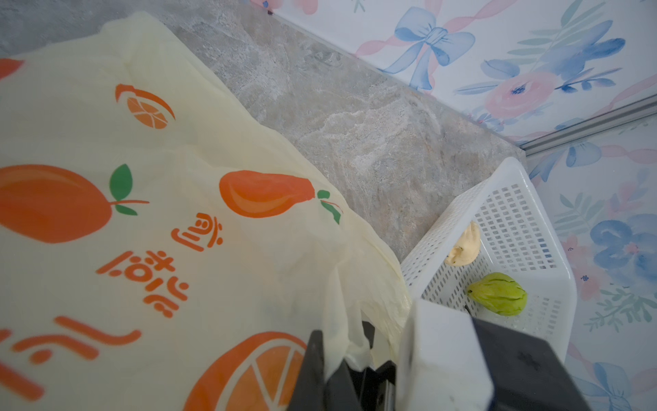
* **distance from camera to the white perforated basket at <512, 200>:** 41.1 centimetres
